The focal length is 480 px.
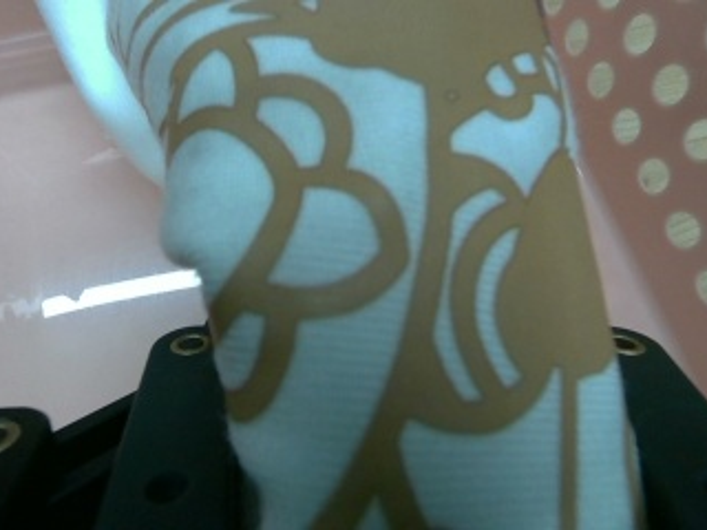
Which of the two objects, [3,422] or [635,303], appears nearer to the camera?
[3,422]

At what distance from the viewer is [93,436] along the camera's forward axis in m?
0.072

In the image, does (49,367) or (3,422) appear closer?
(3,422)

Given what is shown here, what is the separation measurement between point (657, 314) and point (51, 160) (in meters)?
0.175

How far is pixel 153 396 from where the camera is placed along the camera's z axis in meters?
0.069

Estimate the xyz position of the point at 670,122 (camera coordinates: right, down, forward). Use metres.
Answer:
(0.075, -0.034, 0.115)

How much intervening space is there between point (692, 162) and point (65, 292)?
6.21 inches

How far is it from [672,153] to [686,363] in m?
0.054

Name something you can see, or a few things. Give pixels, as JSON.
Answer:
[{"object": "white cloth", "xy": [401, 332]}]

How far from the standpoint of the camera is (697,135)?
109mm

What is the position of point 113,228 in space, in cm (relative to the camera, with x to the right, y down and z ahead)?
(-6.7, -1.0, 13.0)

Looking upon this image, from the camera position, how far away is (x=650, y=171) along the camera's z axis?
4.85 inches

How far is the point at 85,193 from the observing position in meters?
0.132

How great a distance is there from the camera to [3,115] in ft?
0.452

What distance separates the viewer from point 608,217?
0.456ft

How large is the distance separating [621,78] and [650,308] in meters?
0.061

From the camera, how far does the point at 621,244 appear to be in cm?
13.7
